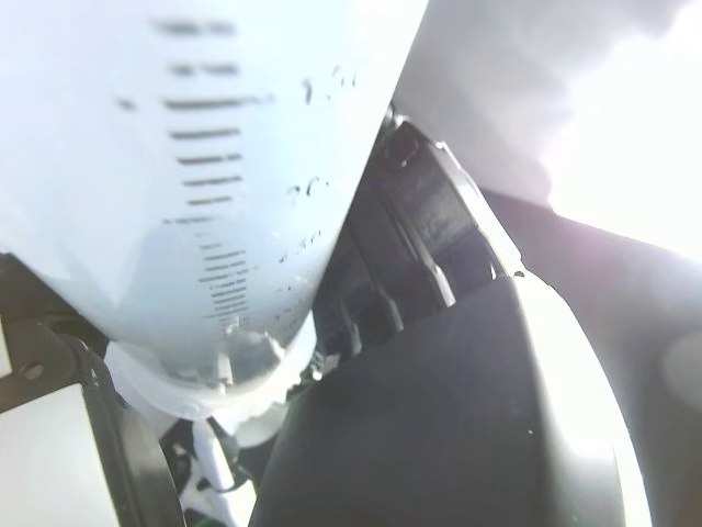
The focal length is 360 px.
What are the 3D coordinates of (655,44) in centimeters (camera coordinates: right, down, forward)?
(24.7, -20.8, 31.1)

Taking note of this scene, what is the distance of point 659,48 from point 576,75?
6.8 cm

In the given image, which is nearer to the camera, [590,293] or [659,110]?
[659,110]

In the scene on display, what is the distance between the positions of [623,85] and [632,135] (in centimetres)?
5.5

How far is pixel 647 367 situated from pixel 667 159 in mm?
286

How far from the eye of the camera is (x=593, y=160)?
41.1 cm

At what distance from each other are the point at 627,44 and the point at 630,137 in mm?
94

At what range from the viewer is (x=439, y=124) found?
469 millimetres

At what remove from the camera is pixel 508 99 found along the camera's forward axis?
1.316 feet

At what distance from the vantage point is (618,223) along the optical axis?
45.7 centimetres

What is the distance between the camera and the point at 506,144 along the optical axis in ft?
1.47

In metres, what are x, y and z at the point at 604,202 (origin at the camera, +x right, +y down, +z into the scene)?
(0.284, -0.096, 0.446)

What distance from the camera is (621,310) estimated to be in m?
0.52

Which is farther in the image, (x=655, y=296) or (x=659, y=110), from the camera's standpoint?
(x=655, y=296)

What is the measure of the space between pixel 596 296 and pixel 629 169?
198 millimetres

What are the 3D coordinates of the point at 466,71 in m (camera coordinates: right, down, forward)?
(0.100, -0.229, 0.396)

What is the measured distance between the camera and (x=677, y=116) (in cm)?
34.4

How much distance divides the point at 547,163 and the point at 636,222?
0.13 m

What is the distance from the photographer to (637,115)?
35.7 cm

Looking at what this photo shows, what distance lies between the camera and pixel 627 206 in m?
0.43
